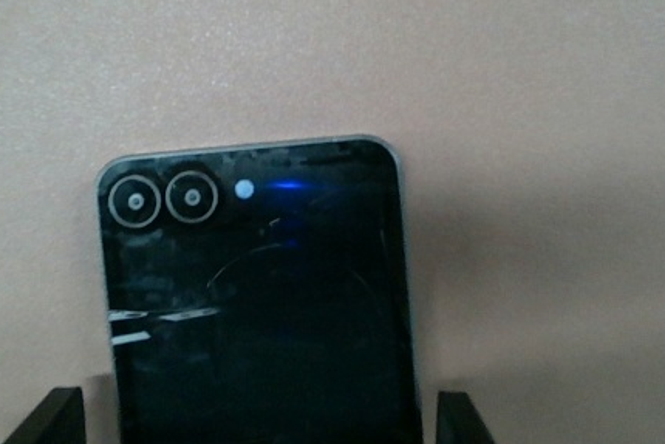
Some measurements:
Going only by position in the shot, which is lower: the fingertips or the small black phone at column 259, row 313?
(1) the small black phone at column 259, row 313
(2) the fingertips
(2)
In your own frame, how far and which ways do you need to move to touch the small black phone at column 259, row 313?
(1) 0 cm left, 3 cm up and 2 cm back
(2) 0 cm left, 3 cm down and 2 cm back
(1)
